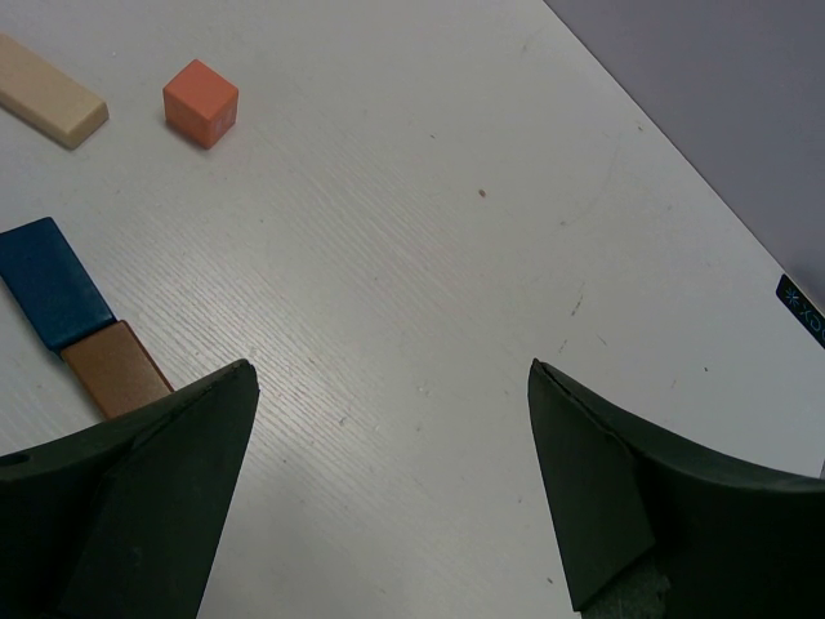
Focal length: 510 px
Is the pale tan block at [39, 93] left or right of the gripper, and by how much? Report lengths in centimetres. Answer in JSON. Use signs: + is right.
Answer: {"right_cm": -19.1}
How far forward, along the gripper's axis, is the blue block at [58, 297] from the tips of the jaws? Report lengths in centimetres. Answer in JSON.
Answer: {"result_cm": 6.9}
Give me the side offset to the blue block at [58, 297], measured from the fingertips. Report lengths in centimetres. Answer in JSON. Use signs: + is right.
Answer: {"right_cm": -15.7}
